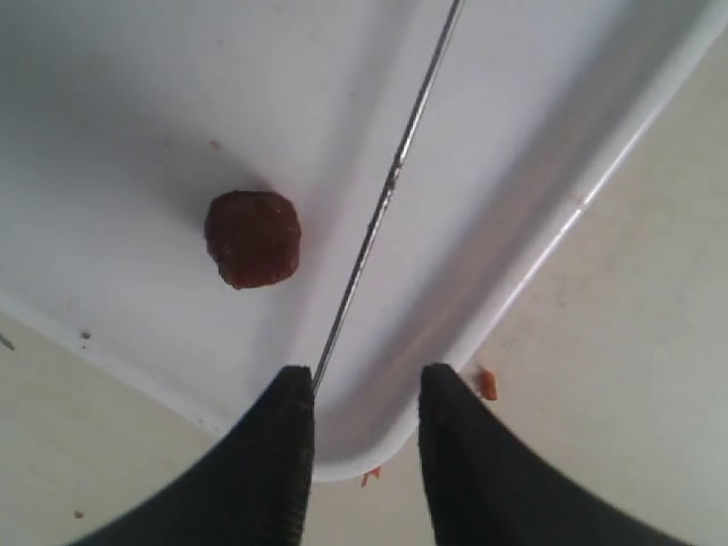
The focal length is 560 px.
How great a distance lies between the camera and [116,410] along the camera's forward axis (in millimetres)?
184

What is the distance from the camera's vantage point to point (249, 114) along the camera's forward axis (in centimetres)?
15.1

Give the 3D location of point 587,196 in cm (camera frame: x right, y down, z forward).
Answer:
(5.7, -1.4, 14.3)

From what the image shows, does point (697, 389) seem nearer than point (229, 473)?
No

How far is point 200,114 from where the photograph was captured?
153mm

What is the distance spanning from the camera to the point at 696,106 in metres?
0.139

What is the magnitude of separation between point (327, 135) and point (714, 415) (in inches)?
5.28

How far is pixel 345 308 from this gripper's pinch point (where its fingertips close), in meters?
0.047

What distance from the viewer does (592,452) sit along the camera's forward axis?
0.548ft

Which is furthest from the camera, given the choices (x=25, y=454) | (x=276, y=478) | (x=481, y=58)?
(x=25, y=454)

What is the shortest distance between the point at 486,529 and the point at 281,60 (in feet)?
0.392

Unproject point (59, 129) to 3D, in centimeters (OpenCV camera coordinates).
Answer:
(-8.5, -3.4, 15.8)

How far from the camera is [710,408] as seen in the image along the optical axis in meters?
0.160

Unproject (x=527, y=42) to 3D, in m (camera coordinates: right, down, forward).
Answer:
(0.041, -0.051, 0.139)

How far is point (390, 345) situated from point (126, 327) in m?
0.081

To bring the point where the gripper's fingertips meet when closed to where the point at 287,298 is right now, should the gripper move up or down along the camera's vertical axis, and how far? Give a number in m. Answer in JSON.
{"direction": "up", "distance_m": 0.020}

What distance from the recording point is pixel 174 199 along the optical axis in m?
0.160

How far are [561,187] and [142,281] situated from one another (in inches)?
4.77

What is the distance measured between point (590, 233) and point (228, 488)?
0.377ft

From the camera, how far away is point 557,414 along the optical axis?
165 millimetres

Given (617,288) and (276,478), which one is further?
(617,288)

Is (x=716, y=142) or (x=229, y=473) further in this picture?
(x=716, y=142)

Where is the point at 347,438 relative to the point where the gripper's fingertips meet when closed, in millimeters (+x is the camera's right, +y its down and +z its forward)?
(-6, 24, 53)

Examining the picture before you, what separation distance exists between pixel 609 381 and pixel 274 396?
0.345 ft

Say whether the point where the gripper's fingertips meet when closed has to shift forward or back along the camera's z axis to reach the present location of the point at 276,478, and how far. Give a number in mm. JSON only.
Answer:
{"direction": "back", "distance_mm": 43}

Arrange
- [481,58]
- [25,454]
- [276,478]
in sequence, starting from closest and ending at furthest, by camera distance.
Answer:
1. [276,478]
2. [481,58]
3. [25,454]

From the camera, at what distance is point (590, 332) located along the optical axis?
15.7 centimetres
